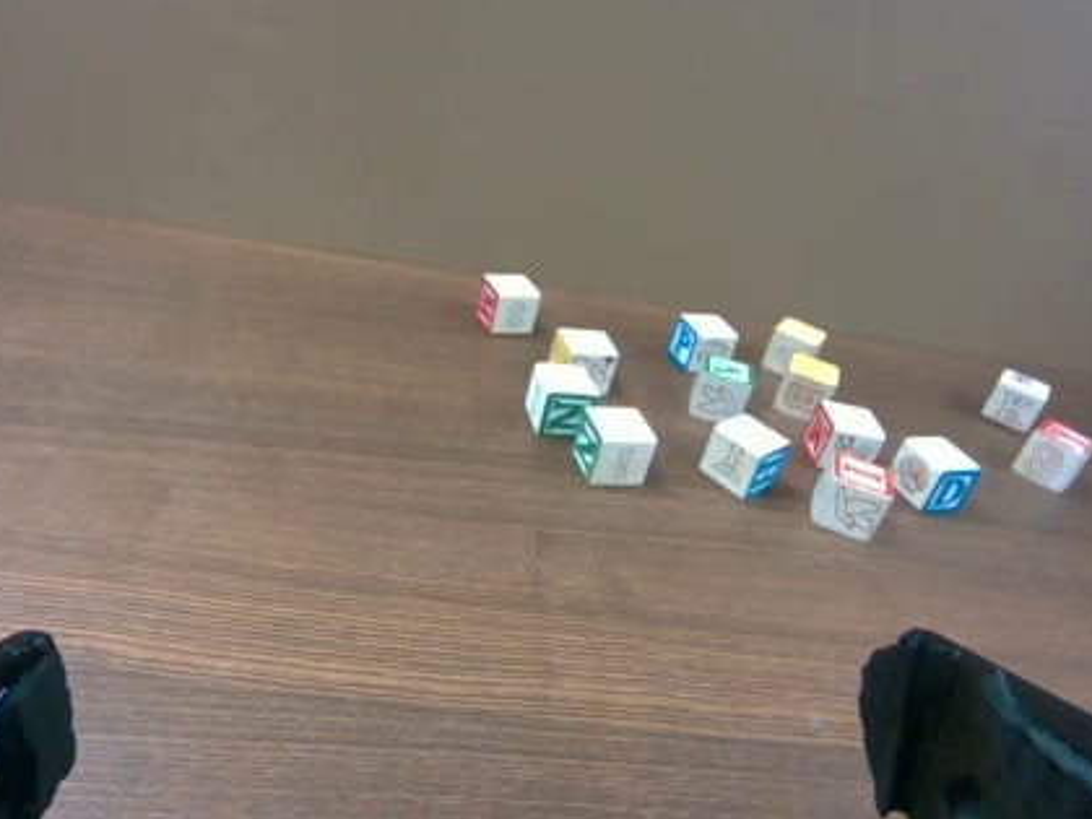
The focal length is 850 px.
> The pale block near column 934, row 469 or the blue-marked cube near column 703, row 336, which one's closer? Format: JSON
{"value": "pale block"}
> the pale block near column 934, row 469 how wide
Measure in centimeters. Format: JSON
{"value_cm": 4.4}
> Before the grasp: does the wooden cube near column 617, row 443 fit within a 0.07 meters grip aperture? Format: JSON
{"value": true}
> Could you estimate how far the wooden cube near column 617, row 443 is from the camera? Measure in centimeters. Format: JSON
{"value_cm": 41.7}
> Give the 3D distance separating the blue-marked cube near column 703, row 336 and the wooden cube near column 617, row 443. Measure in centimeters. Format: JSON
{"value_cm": 16.0}
